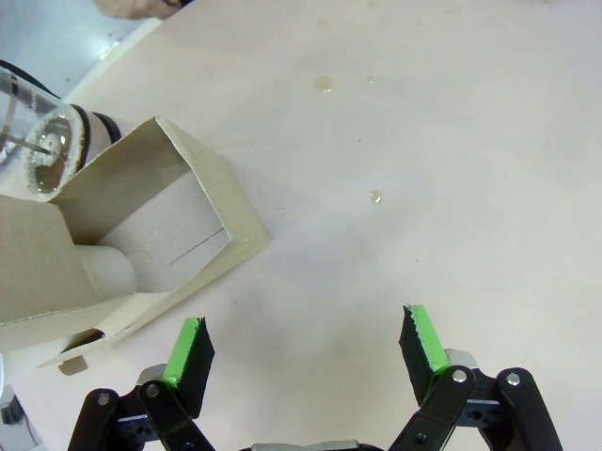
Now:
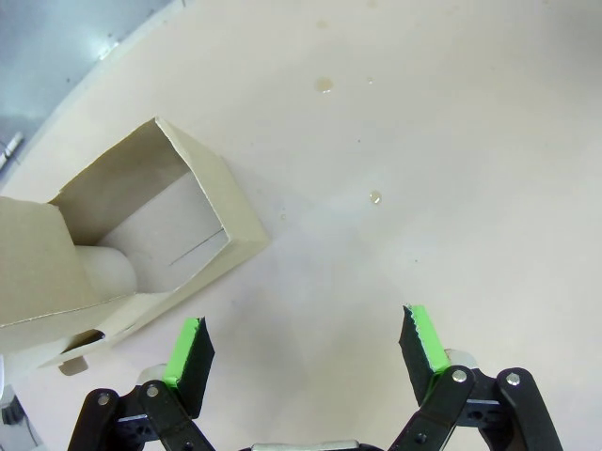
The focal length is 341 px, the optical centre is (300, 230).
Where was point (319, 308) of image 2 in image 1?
[319, 308]
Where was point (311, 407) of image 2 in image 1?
[311, 407]
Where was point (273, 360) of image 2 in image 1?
[273, 360]
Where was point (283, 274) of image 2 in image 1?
[283, 274]
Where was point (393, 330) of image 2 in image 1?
[393, 330]
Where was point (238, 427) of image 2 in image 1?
[238, 427]
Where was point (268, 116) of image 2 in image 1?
[268, 116]
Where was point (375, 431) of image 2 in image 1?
[375, 431]
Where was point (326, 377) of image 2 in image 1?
[326, 377]
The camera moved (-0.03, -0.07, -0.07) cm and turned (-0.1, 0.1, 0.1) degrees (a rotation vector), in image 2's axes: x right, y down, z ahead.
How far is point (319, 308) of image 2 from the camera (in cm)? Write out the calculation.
Match in image 1: (319, 308)
Lens distortion: small
Corrected for the turn = (319, 308) rotated by (0.1, -0.1, -0.1) degrees = (319, 307)
Disparity in y = 307 - 308 = -1 px, too small to triangulate
Depth ≈ 23.7 cm
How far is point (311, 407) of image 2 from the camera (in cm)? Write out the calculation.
Match in image 1: (311, 407)
Lens distortion: too large to triangulate
Depth ≈ 23.2 cm
